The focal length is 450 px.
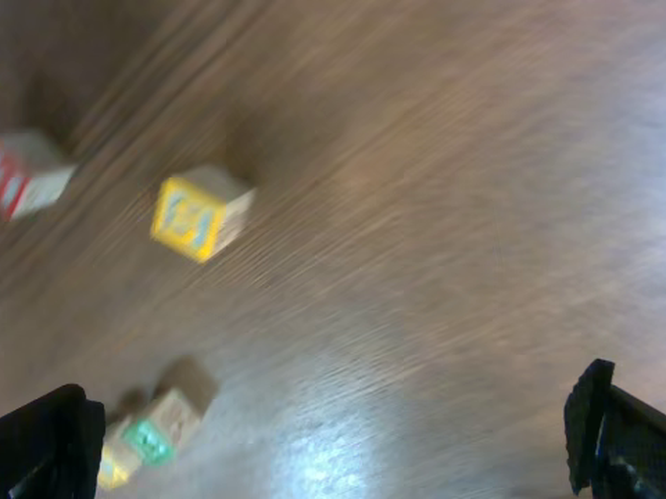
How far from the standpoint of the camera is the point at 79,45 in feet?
0.71

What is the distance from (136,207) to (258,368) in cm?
11.6

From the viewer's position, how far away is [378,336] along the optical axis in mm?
235

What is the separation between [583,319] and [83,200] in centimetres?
26.7

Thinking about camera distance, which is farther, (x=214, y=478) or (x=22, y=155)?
(x=214, y=478)

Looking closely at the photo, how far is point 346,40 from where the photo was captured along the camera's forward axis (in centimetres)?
18.5

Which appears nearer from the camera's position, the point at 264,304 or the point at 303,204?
the point at 303,204

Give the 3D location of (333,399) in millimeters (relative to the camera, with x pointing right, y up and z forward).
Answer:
(0, -86, 259)

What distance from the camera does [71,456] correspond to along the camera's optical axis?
8.1cm

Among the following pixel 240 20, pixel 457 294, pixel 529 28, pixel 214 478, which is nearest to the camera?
pixel 529 28

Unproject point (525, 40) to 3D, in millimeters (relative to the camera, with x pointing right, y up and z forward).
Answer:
(71, 77, 169)

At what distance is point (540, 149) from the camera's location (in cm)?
18.1

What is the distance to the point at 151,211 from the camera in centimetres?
24.3

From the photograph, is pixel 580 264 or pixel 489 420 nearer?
pixel 580 264

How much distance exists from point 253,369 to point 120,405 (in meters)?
0.12

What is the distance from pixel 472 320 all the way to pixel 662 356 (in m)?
0.08

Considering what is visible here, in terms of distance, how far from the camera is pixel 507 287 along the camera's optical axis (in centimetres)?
20.6

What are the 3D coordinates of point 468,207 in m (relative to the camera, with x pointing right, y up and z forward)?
(0.058, 0.018, 0.197)

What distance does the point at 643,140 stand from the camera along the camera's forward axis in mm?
172

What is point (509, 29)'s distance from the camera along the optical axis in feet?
0.55

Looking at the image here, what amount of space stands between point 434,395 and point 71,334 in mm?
243

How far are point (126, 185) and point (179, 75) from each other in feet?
0.23

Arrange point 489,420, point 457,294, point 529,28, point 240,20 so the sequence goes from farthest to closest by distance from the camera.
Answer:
point 489,420 → point 457,294 → point 240,20 → point 529,28
